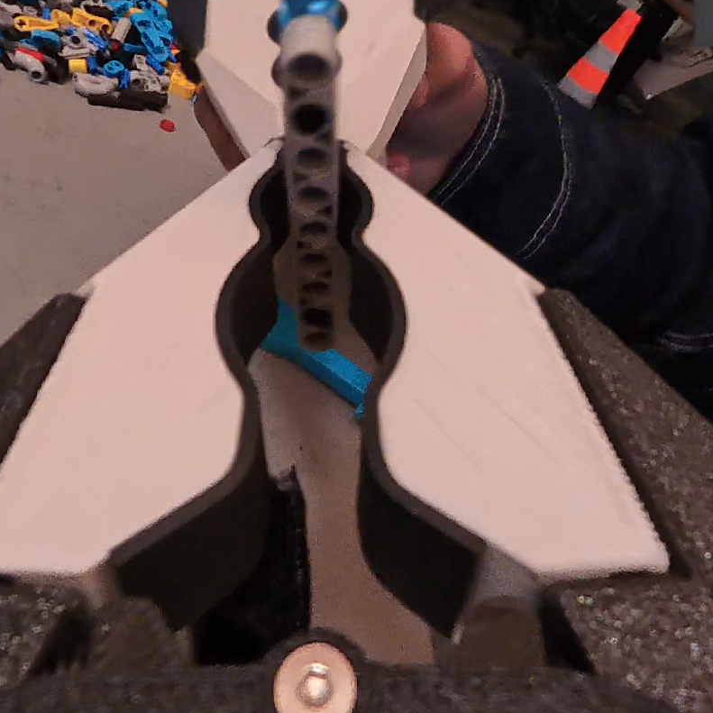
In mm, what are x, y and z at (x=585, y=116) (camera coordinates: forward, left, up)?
(401, -130, 140)

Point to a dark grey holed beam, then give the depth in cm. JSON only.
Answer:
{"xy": [314, 234], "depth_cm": 11.9}

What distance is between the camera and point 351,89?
0.540 feet

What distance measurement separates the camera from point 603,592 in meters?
0.068

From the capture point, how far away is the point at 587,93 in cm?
198.7

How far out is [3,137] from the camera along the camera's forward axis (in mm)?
310

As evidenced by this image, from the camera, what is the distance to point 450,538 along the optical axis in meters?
0.072

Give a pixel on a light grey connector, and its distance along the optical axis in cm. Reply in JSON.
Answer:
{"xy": [306, 51], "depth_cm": 8.8}

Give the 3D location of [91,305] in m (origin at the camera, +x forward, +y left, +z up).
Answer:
(0.092, 0.034, 0.008)

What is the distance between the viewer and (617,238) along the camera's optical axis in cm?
41.0

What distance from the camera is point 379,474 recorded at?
75 mm

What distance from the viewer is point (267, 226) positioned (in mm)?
112
